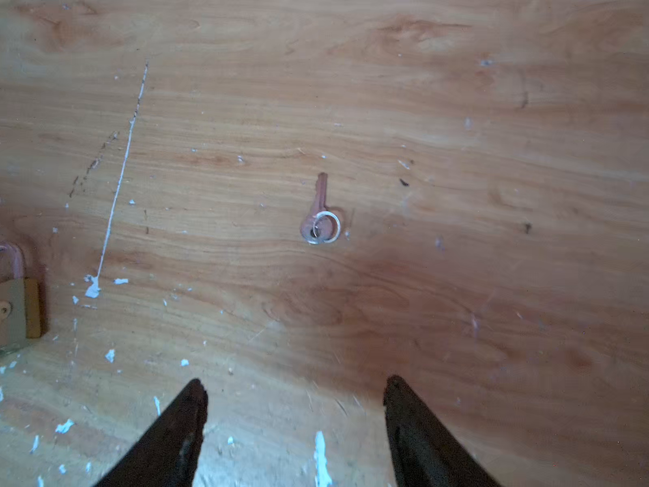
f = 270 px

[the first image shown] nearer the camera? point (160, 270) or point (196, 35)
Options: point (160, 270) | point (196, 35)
point (160, 270)
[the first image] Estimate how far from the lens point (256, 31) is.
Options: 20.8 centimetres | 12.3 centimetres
20.8 centimetres
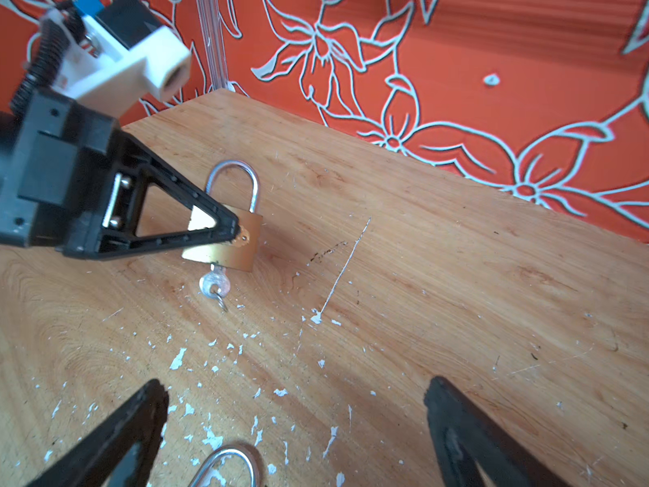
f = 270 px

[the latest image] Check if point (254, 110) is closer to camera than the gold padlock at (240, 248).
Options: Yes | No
No
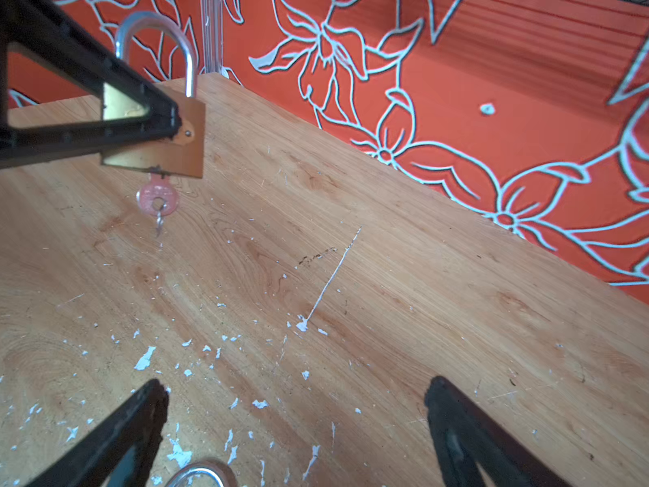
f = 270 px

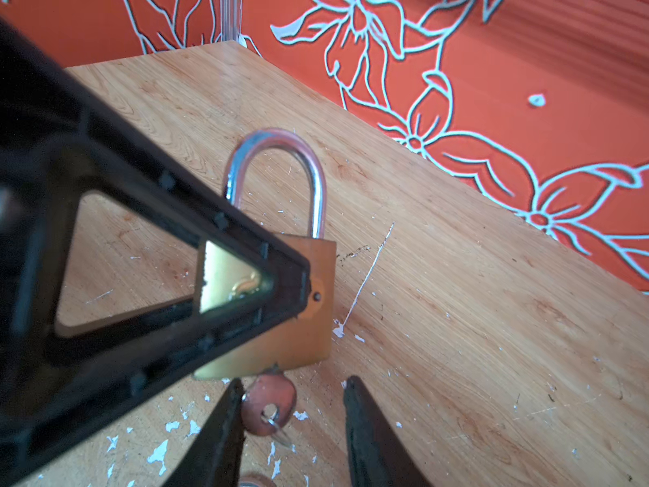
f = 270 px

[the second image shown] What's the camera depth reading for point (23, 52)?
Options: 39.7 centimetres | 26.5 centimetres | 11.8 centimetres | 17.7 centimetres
39.7 centimetres
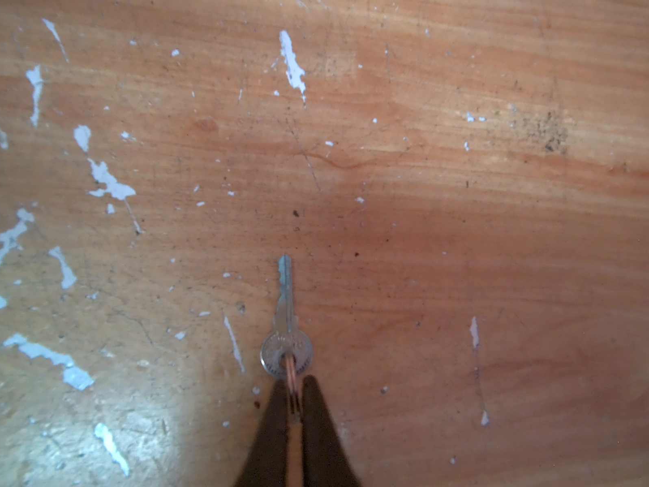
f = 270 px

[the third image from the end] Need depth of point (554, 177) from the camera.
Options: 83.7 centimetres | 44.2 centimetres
44.2 centimetres
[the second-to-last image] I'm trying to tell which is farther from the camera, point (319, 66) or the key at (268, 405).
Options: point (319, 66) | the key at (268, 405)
point (319, 66)
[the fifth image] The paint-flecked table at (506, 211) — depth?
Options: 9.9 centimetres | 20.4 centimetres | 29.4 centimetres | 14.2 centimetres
14.2 centimetres
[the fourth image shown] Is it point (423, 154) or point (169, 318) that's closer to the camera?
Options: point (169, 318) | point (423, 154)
point (169, 318)
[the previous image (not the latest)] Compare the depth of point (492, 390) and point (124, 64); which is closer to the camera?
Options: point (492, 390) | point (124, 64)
point (492, 390)
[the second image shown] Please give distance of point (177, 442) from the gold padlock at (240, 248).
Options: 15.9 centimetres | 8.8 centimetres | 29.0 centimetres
15.9 centimetres
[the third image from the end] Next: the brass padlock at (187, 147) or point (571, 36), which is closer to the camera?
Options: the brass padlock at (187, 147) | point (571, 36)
the brass padlock at (187, 147)
